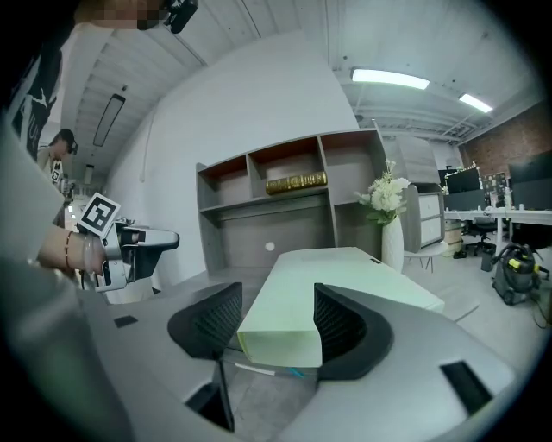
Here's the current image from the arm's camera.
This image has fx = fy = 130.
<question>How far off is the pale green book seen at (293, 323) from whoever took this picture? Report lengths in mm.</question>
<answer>118</answer>
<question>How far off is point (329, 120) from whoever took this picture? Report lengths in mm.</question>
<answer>555</answer>
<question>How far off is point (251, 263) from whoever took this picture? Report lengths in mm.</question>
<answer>680</answer>
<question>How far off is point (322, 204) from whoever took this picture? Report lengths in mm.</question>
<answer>563</answer>
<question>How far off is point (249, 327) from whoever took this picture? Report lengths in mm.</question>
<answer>118</answer>
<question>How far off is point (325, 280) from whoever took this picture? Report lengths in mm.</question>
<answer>203</answer>
